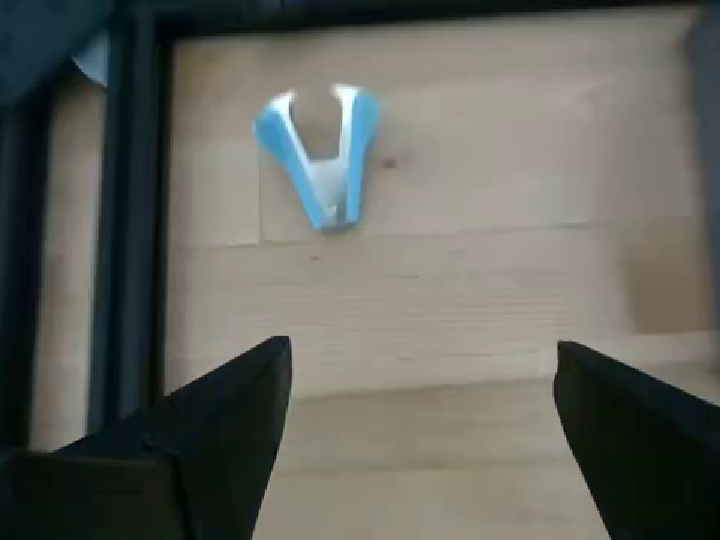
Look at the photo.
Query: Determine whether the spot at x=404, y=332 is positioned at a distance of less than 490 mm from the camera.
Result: yes
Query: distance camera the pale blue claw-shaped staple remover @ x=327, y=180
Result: around 194 mm
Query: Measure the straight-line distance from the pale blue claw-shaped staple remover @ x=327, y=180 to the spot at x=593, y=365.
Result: around 130 mm
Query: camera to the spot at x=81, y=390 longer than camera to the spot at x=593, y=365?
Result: yes
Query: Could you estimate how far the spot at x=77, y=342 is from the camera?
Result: around 203 mm
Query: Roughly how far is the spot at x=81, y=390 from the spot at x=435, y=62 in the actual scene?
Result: around 204 mm
